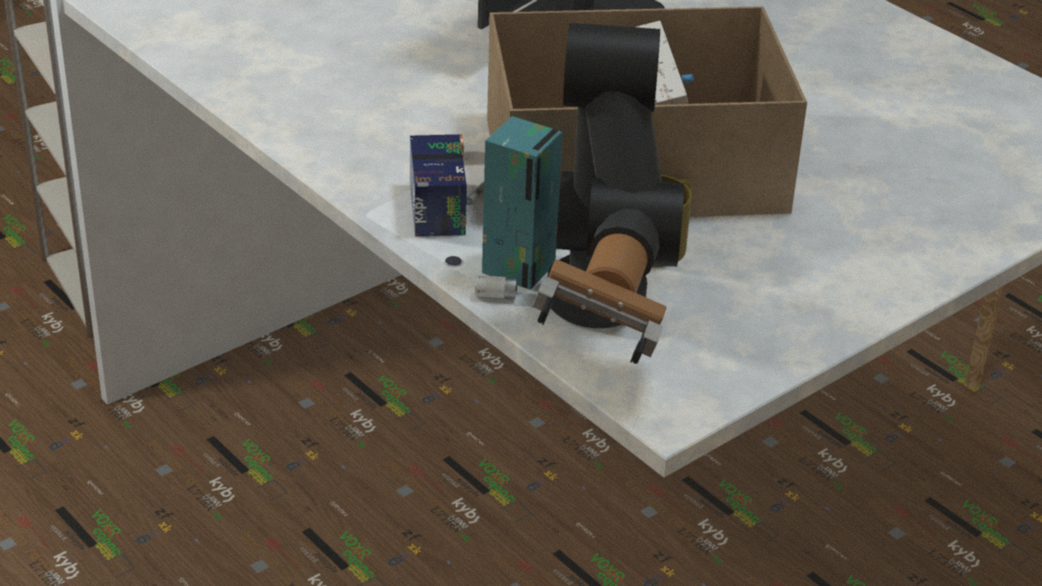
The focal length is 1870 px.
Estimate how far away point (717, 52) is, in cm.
261.5
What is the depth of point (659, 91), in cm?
240.3
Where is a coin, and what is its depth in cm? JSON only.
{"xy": [453, 261], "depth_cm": 236.1}
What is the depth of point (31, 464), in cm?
324.5
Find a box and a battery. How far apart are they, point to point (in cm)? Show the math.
Box: at (438, 185), depth ~ 236.3 cm
Battery: at (496, 286), depth ~ 228.8 cm
Difference in the image plane ~ 14.8 cm
Depth difference = 236.3 - 228.8 = 7.5 cm
Distance = sqrt(difference in the image plane**2 + depth difference**2) = sqrt(14.8**2 + 7.5**2) = 16.6 cm
